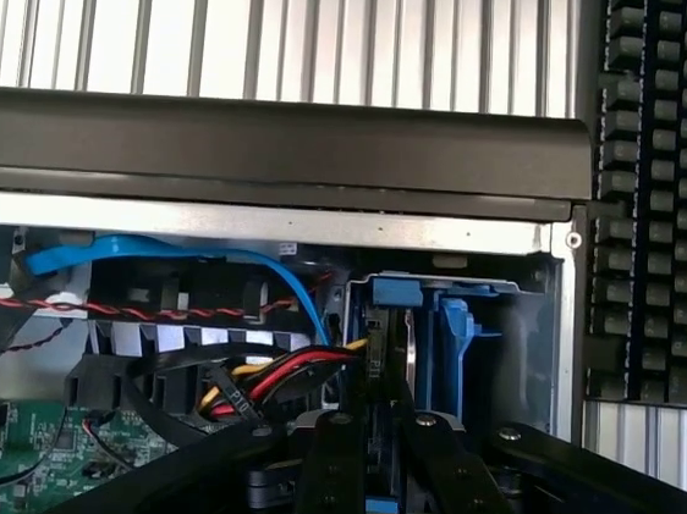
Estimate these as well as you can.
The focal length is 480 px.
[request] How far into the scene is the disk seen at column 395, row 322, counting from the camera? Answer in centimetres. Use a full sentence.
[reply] From the lens, the disk seen at column 395, row 322 is about 16.9 cm away.
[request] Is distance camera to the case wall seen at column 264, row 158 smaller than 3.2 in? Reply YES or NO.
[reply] NO
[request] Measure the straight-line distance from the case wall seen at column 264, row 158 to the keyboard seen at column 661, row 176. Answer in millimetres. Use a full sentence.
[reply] The estimated distance from the keyboard seen at column 661, row 176 to the case wall seen at column 264, row 158 is 263 mm.
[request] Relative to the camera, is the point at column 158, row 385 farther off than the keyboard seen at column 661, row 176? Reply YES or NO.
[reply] NO
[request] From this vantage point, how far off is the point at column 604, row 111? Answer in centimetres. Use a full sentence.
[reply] From the lens, the point at column 604, row 111 is about 30.8 cm away.
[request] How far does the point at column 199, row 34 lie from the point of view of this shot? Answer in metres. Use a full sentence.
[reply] The distance from the camera to the point at column 199, row 34 is 0.339 m.
